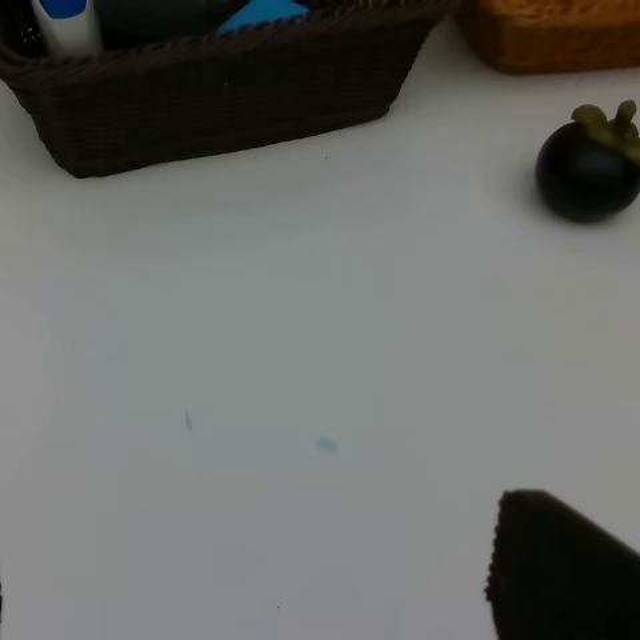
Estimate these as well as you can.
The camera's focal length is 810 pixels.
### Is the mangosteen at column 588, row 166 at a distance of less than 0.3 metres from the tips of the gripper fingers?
No.

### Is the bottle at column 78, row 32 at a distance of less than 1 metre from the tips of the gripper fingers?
Yes.

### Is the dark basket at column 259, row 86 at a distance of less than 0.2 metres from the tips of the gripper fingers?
No.

